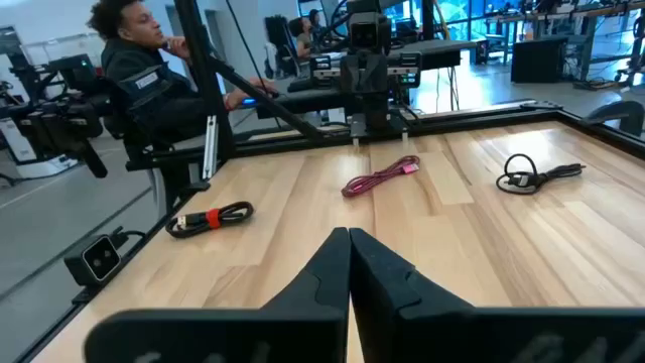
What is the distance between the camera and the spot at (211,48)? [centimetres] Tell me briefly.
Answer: From the lens, the spot at (211,48) is about 73.2 centimetres away.
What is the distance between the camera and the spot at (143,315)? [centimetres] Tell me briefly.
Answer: From the lens, the spot at (143,315) is about 3.4 centimetres away.
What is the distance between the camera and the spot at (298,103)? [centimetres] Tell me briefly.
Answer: From the lens, the spot at (298,103) is about 114.7 centimetres away.
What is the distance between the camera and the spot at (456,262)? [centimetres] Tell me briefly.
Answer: From the lens, the spot at (456,262) is about 34.7 centimetres away.
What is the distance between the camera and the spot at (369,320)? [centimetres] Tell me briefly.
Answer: From the lens, the spot at (369,320) is about 7.9 centimetres away.
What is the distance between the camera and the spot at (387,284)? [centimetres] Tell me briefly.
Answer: From the lens, the spot at (387,284) is about 6.7 centimetres away.
